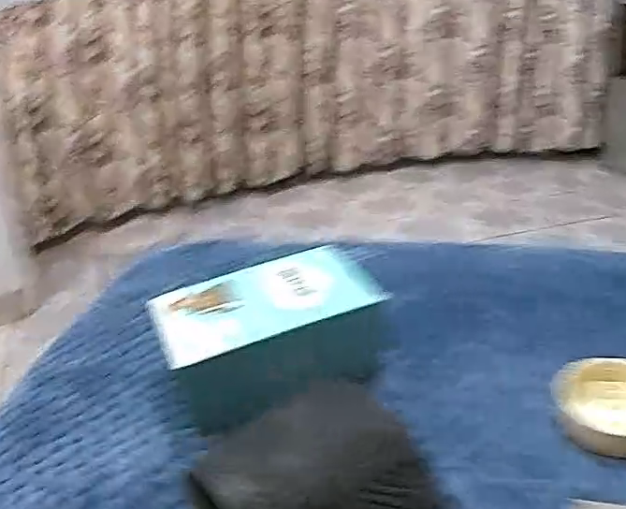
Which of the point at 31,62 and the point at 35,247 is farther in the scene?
the point at 35,247

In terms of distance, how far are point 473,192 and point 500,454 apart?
2189mm

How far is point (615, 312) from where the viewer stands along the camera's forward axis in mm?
332

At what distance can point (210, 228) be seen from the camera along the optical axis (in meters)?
2.12

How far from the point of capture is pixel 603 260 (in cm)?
39.0

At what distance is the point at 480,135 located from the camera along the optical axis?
2.72m

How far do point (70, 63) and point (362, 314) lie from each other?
2.12 metres

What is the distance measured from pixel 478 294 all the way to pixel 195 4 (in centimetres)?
203.2

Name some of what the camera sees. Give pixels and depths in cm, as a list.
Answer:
- cream bowl (619, 406): 24.7 cm
- folded dark cloth (318, 492): 17.6 cm
- teal box (271, 333): 27.1 cm

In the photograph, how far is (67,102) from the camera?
204.2 centimetres

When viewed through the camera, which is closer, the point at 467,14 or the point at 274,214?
the point at 274,214

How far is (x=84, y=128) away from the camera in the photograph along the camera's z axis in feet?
6.89

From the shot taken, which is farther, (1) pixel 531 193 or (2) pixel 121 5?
(1) pixel 531 193

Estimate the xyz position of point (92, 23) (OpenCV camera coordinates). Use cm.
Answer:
(-87.1, -88.9, 196.3)

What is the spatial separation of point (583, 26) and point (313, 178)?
1565mm

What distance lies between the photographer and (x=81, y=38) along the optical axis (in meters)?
1.97

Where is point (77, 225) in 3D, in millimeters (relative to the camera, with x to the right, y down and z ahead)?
(-964, -156, 2222)

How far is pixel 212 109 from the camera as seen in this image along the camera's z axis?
2.22m
